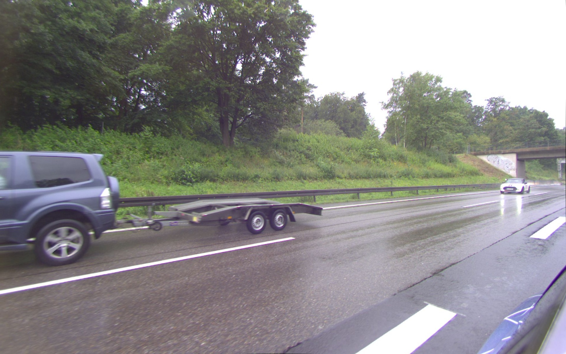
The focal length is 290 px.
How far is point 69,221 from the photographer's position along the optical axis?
506 centimetres

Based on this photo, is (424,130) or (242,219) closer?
(242,219)

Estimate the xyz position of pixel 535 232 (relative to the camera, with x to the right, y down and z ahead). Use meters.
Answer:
(6.84, 1.51, 7.80)

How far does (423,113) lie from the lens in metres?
42.0

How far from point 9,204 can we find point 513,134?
9536cm

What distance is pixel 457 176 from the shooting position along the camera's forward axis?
116 feet

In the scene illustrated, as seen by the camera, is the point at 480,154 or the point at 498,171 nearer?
the point at 498,171

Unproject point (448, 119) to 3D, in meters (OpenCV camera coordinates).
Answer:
(23.41, -7.24, 40.45)

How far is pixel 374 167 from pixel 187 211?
20474 millimetres

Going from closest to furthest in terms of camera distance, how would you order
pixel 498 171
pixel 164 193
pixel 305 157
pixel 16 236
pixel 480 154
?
pixel 16 236, pixel 164 193, pixel 305 157, pixel 498 171, pixel 480 154

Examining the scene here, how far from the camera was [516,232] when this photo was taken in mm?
7731

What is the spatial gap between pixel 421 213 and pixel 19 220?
1215 centimetres

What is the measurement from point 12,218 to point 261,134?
877 inches

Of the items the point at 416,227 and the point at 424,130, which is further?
the point at 424,130

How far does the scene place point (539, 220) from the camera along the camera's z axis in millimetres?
9664

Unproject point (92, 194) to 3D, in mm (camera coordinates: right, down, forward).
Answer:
(-3292, 350, 5157)

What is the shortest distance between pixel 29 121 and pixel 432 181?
1320 inches

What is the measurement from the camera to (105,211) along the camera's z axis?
5446mm

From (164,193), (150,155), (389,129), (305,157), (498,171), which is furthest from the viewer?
(498,171)

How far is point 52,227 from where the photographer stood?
475 cm

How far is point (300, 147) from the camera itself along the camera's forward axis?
24561 millimetres

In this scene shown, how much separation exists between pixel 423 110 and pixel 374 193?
26570 mm

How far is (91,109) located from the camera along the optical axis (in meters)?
24.0
